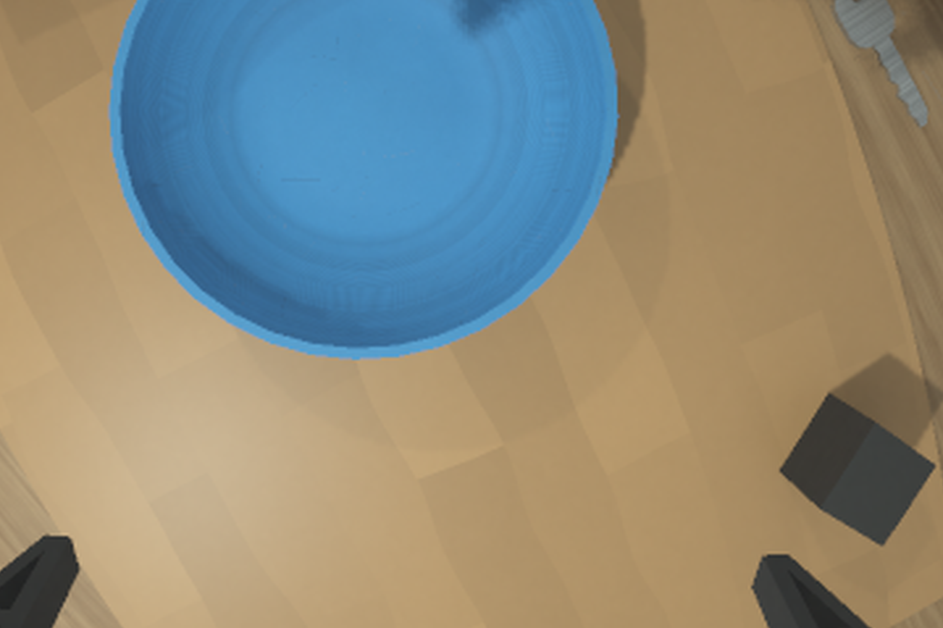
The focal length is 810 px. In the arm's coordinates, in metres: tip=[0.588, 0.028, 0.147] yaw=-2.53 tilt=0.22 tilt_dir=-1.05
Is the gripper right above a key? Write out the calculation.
Key: at (873, 32)
Where the gripper would land: (412, 352)
Error right in the picture ≈ 0.142 m
Error up in the picture ≈ 0.103 m
Picture right, in the arm's axes = (cos(yaw), sin(yaw)) = (cos(-2.53), sin(-2.53)) = (-0.819, -0.574)
Picture up, in the arm's axes = (-sin(yaw), cos(yaw)) = (0.574, -0.819)
Move = error right · picture right + error up · picture up = 0.142 · (-0.819, -0.574) + 0.103 · (0.574, -0.819) = (-0.057, -0.166) m
Target = tip + move = (0.588, 0.028) + (-0.057, -0.166) = (0.531, -0.138) m
Length of the move = √((-0.057)² + (-0.166)²) = 0.176 m
Lined up (within 0.02 m)? 0.176 ≥ 0.02, so no
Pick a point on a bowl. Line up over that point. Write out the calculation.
Bowl: at (363, 122)
Where the gripper would land: (412, 352)
Error right in the picture ≈ -0.016 m
Error up in the picture ≈ 0.060 m
Picture right, in the arm's axes = (cos(yaw), sin(yaw)) = (cos(-2.53), sin(-2.53)) = (-0.819, -0.574)
Picture up, in the arm's axes = (-sin(yaw), cos(yaw)) = (0.574, -0.819)
Move = error right · picture right + error up · picture up = -0.016 · (-0.819, -0.574) + 0.060 · (0.574, -0.819) = (0.048, -0.040) m
Target = tip + move = (0.588, 0.028) + (0.048, -0.040) = (0.636, -0.012) m
Length of the move = √(0.048² + (-0.040)²) = 0.062 m
Lined up to begin with (within 0.02 m)? 0.062 ≥ 0.02, so no
